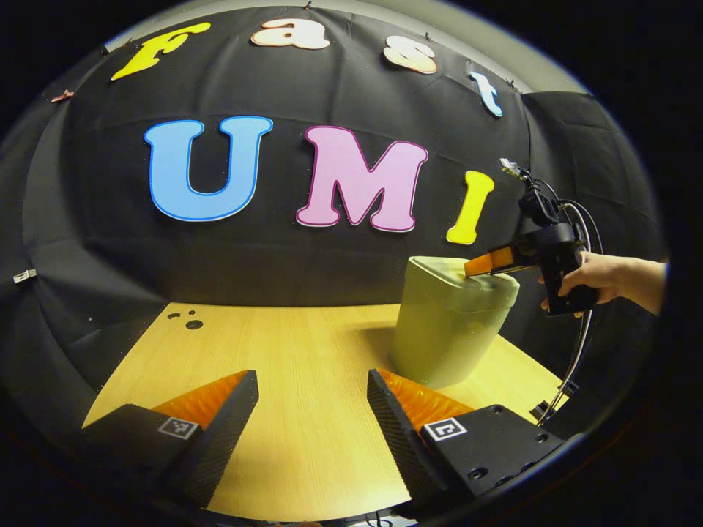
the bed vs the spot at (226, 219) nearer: No bed in this image
line length the spot at (173, 307) to the spot at (280, 395): 0.52 metres
measured depth of the pale green desktop bin: 0.38 metres
wooden table in view: Y
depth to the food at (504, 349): No food in view
